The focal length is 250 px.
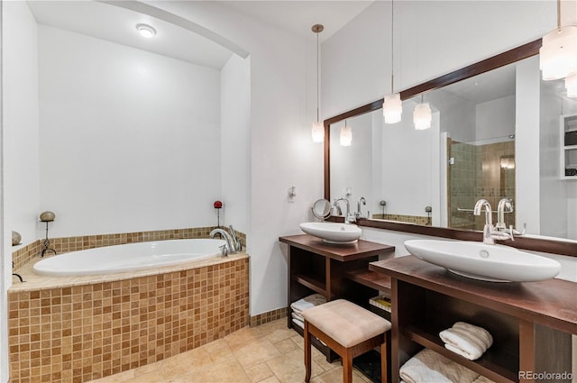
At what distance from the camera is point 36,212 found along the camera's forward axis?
2385mm

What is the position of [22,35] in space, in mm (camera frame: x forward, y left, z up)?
(2016, 2112, 1237)

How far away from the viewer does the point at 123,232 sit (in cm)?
284

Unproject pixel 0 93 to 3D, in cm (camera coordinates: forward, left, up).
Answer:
(156, 176, 60)

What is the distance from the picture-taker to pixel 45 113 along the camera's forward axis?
8.11ft

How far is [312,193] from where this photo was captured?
274cm

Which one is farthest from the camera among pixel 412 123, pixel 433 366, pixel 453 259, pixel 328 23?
pixel 328 23

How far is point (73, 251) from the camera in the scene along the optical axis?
8.30 ft

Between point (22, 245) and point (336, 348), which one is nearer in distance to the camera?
point (336, 348)

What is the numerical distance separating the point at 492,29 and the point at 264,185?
1930 millimetres

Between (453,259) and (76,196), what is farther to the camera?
(76,196)

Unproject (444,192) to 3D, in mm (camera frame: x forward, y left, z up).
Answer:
(1785, -1098, -6)

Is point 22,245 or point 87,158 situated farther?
point 87,158

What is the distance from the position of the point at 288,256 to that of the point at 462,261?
159 centimetres

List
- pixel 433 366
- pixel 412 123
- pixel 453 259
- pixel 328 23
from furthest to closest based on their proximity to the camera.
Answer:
1. pixel 328 23
2. pixel 412 123
3. pixel 433 366
4. pixel 453 259

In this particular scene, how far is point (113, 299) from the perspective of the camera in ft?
5.76

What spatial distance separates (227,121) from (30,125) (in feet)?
5.96

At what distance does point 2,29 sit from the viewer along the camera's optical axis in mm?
1599

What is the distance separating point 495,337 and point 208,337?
198 centimetres

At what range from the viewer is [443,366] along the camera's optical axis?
53.3 inches

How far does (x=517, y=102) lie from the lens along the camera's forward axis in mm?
1426

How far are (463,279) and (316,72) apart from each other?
240 centimetres

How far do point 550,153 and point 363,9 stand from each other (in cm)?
184
